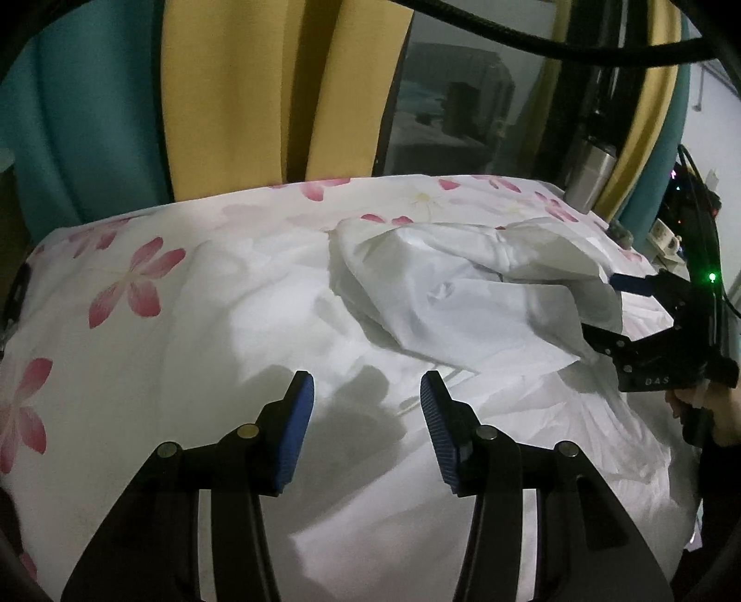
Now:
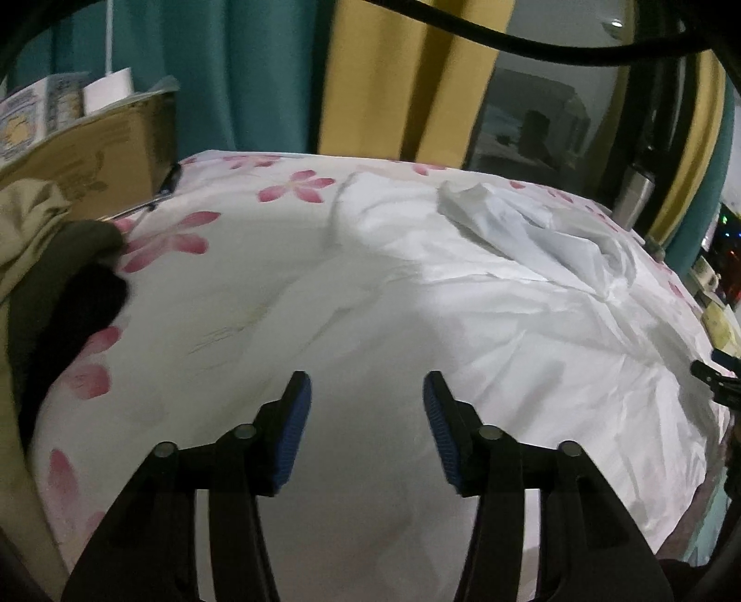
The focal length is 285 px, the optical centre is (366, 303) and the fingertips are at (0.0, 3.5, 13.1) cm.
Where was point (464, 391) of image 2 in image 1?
out of view
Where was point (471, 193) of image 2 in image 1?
[382, 256]
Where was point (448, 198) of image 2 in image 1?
[346, 268]
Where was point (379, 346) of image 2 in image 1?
out of view
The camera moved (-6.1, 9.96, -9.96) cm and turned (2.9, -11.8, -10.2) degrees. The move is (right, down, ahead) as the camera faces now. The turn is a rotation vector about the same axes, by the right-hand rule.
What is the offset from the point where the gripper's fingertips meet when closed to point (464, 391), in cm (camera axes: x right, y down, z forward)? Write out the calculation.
Match in image 1: out of view, so can't triangulate
Depth ≈ 14.4 cm
Right of the camera ≈ 5.4 cm
Down from the camera ≈ 4.8 cm
Offset = (right, down, depth) − fingertips = (5.4, 4.8, 14.4) − (0.0, 3.5, 13.1) = (5.4, 1.3, 1.3) cm
If I closed now, would that point be between the fingertips? no
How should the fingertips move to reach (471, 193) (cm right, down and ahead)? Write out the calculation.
Match in image 1: (382, 256)
Lens distortion: too large to triangulate
Depth ≈ 27.3 cm
Right of the camera ≈ 11.2 cm
Down from the camera ≈ -11.8 cm
Offset = (right, down, depth) − fingertips = (11.2, -11.8, 27.3) − (0.0, 3.5, 13.1) = (11.2, -15.3, 14.2) cm
If I closed now, would that point be between the fingertips? no
